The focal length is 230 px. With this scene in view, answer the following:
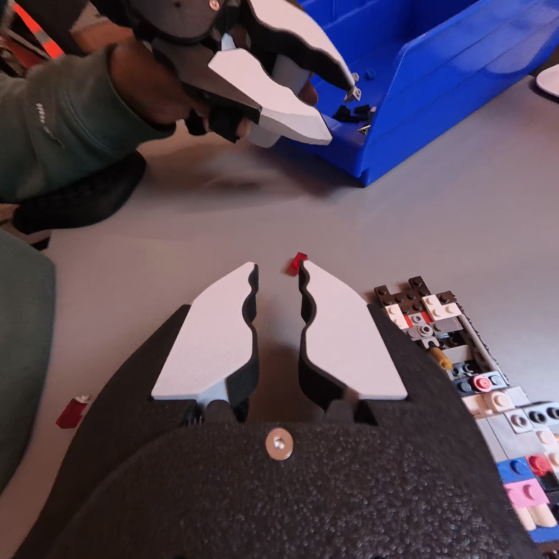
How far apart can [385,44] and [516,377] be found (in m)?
0.442

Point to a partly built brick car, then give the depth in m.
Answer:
(453, 348), 0.137 m

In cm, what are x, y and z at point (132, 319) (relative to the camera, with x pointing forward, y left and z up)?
(19.5, 12.2, -3.3)

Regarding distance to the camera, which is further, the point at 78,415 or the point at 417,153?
the point at 417,153

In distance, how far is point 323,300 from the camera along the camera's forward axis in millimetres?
97

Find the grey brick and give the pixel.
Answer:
[354,93]

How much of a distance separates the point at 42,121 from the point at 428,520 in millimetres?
356

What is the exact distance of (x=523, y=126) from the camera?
219mm

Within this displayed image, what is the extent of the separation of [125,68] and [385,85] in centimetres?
28.1

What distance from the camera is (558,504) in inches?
3.97

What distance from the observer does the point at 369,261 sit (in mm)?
182

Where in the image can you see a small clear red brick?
(297, 263)

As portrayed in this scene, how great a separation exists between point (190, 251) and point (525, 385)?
0.252m

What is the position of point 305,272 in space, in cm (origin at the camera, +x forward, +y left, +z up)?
(11.6, -1.3, 0.4)

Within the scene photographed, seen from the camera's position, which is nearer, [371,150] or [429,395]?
[429,395]

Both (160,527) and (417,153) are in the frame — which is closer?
(160,527)

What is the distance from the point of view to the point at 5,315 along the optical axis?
18.2 centimetres

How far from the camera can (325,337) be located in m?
0.080

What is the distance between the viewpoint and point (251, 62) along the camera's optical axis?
15.4 cm

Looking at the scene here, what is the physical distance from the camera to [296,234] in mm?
207
